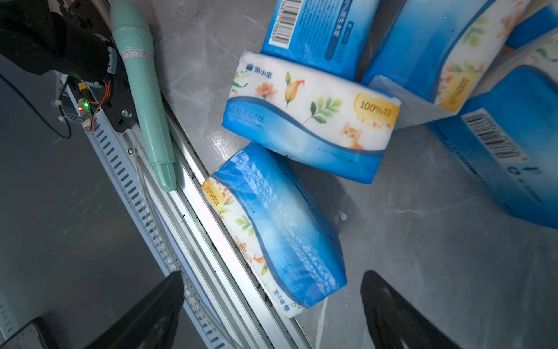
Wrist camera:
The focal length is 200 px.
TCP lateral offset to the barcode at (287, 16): right by 0.011 metres
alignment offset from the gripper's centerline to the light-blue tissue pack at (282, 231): right by 0.006 metres, down by 0.026 metres
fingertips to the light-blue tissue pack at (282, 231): 0.066 metres
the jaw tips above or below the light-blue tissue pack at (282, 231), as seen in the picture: below
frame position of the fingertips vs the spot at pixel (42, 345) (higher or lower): higher
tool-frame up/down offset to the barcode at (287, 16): up by 0.125 metres
